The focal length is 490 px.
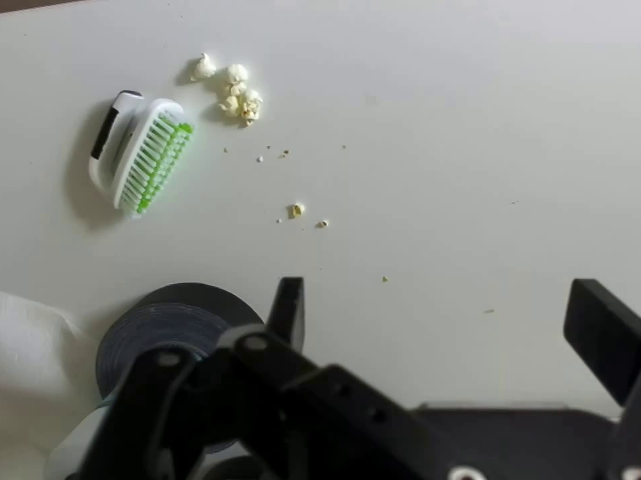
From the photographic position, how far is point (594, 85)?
0.365 m

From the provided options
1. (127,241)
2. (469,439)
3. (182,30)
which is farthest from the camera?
(127,241)

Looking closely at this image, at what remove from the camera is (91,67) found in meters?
0.422

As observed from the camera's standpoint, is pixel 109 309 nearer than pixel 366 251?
No

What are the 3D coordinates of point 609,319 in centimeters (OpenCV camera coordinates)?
(7.9, 2.2, 13.1)

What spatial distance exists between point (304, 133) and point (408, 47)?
10.7 centimetres

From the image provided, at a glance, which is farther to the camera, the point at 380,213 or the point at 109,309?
the point at 109,309

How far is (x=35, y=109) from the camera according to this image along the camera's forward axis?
440 mm

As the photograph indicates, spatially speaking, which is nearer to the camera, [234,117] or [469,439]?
[469,439]

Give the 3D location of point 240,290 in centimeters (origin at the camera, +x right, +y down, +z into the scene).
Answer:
(-7.4, 4.7, 46.0)

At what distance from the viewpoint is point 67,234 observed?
18.48 inches

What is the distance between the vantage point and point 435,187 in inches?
15.95

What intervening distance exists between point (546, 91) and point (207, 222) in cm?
30.2

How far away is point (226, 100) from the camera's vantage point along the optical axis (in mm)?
406

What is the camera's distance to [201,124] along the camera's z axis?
422 millimetres

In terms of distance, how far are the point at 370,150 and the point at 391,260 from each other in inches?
3.85

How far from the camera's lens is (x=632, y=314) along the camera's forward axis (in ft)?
0.418

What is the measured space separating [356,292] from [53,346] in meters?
0.308

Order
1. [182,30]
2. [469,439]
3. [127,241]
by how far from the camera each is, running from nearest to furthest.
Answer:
[469,439] → [182,30] → [127,241]

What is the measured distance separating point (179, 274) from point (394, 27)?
0.938 ft

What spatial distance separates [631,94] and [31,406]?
0.623 m

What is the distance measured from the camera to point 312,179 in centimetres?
42.0

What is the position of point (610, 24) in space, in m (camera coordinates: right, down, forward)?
(0.213, -0.159, 0.352)
